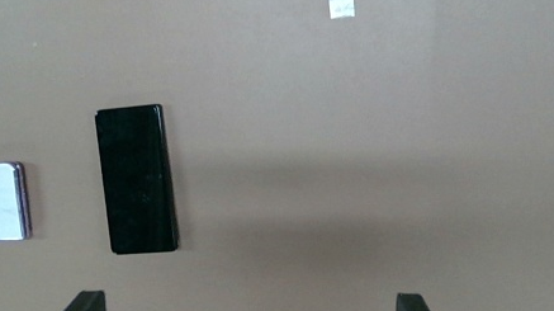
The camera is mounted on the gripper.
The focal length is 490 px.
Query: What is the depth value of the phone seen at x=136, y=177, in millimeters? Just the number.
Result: 521
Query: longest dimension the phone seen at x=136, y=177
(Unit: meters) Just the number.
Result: 0.156
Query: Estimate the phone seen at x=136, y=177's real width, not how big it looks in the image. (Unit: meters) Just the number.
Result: 0.075
